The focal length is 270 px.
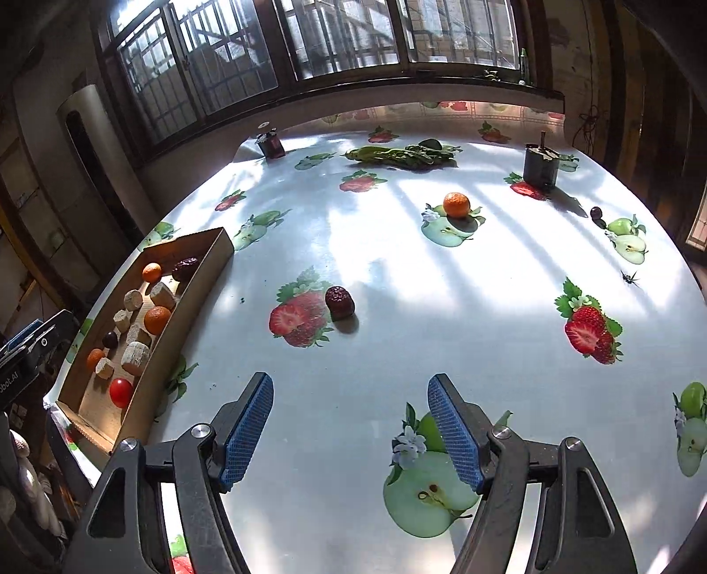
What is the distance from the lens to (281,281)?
277mm

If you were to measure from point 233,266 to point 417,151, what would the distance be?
1.122ft

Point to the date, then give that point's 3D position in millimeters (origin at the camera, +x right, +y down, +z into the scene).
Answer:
(339, 301), at (-8, -3, 221)

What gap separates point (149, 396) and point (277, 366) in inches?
5.27

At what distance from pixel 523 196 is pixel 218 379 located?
1.414 ft

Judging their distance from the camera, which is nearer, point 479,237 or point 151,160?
point 479,237

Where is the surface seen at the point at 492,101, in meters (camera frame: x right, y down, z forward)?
(0.641, -0.909, 0.828)

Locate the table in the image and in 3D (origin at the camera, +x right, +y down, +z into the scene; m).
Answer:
[442, 287], at (0.082, -0.015, 0.230)

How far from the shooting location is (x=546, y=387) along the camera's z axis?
15.1 centimetres

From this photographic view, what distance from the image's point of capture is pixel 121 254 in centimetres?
141.4

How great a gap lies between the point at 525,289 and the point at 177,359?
0.345 metres

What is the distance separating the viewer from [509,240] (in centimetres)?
25.2

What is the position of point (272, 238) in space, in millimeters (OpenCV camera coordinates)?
(-101, -87, 338)

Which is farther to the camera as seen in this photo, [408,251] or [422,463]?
[408,251]

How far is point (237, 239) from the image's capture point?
1.180ft

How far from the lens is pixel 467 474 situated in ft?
0.219

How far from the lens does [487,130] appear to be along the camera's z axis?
0.472 metres

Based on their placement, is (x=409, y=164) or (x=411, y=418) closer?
(x=411, y=418)

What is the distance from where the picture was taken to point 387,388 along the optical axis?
182 millimetres
